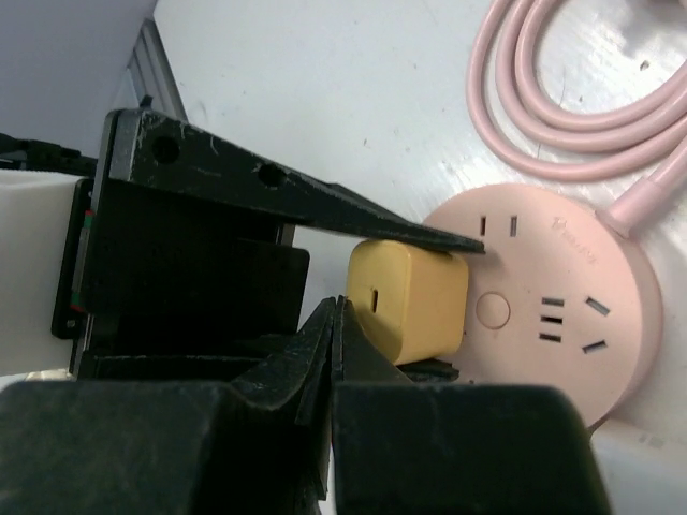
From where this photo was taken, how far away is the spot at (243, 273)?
The camera is 165 millimetres from the spot at (243, 273).
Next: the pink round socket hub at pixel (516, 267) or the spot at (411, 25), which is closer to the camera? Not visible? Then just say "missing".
The pink round socket hub at pixel (516, 267) is nearer the lens.
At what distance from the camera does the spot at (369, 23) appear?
Roughly 258 millimetres from the viewpoint.
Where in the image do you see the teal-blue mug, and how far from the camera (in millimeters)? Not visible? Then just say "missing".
missing
